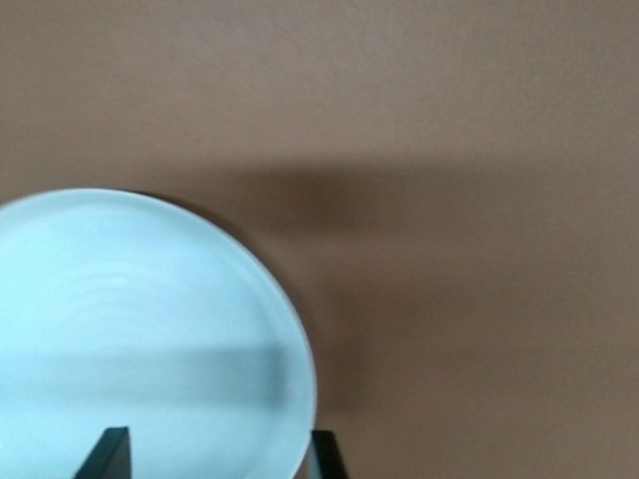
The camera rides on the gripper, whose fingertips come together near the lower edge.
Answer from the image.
The distance from the fingertips to the pale blue plate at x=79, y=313 is 11 cm.
